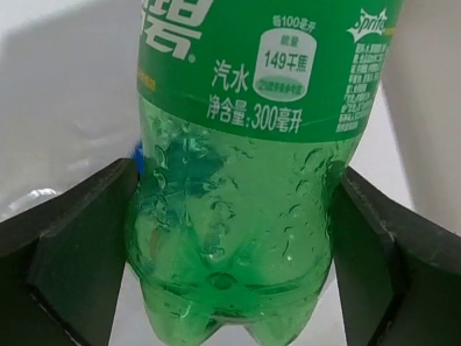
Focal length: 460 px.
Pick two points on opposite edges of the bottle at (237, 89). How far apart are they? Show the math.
Actual span ~ 5.7 cm
Edges: (138, 83), (372, 99)
Apparent span = sqrt((372 - 138)**2 + (99 - 83)**2) = 235 px
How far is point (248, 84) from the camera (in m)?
0.10
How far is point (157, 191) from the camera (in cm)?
11.3
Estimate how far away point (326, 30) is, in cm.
9.1
